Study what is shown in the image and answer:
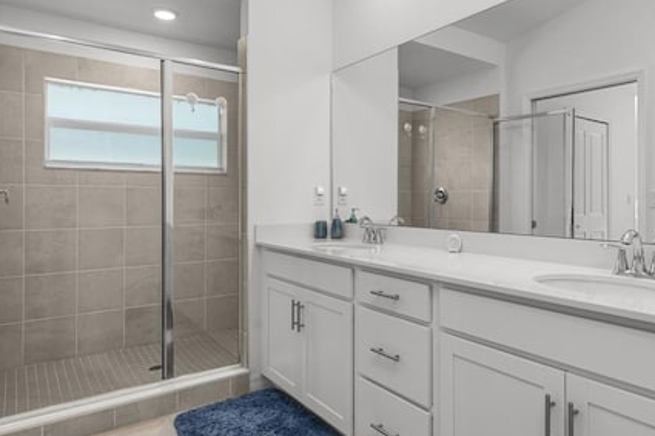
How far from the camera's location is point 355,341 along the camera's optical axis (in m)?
1.78

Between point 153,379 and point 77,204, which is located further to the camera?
point 77,204

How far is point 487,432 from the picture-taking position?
1.25m

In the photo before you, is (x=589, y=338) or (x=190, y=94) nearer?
(x=589, y=338)

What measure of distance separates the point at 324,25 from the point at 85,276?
216 centimetres

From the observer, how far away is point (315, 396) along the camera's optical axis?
2.03 meters

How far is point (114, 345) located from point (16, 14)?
84.9 inches

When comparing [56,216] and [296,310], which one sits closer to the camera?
[296,310]

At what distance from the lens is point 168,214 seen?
2386 mm

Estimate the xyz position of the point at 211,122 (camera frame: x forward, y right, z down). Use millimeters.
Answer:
(2511, -652, -543)

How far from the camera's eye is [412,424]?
1489 mm

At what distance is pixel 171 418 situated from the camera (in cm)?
223

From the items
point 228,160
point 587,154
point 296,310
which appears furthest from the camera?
point 228,160

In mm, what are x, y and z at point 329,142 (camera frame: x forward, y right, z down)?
(2804, 14, -482)

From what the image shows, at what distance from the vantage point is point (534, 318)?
1.14 metres

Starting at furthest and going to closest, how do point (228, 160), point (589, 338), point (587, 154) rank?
point (228, 160) → point (587, 154) → point (589, 338)

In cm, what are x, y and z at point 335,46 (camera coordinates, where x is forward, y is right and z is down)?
(279, 5, -109)

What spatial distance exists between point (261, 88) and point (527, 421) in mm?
2096

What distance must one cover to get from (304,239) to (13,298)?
5.61 feet

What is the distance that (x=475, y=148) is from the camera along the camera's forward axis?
2.04m

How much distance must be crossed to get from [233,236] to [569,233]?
1.72m

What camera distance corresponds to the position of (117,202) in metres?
2.69

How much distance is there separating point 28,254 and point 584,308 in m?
2.84
